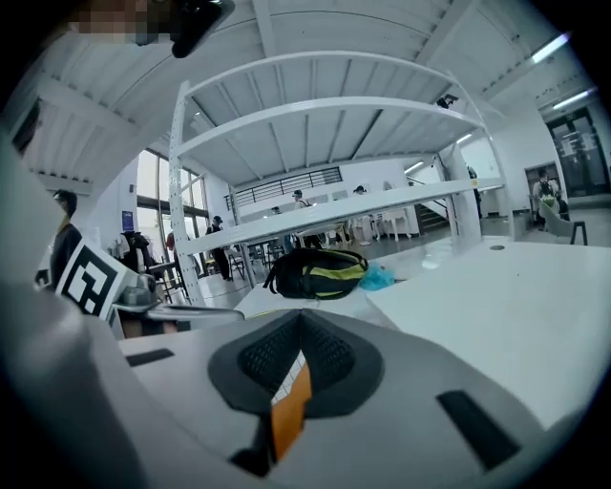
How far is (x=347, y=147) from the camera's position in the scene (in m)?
0.84

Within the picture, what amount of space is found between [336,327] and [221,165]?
35.62 inches

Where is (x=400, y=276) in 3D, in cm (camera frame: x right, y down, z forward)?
(46.6, 17.3, 61.7)

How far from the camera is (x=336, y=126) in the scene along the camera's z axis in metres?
0.60

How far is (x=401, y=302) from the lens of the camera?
0.879 feet

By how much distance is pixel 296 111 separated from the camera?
1.413ft

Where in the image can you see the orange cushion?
(288, 415)

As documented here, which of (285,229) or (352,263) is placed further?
(352,263)

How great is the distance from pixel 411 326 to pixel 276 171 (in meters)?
1.12

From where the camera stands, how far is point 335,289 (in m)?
0.56

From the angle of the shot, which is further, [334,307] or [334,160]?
[334,160]

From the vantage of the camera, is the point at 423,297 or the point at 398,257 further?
the point at 398,257

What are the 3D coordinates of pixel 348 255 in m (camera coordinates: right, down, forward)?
(0.191, 0.063, 0.609)

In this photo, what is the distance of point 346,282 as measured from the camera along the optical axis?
21.95 inches

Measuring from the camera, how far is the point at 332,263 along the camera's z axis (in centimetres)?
61.4

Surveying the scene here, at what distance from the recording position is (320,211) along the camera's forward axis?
44.5cm

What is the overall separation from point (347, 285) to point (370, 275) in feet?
0.43

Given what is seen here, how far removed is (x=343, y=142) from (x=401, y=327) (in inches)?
37.56
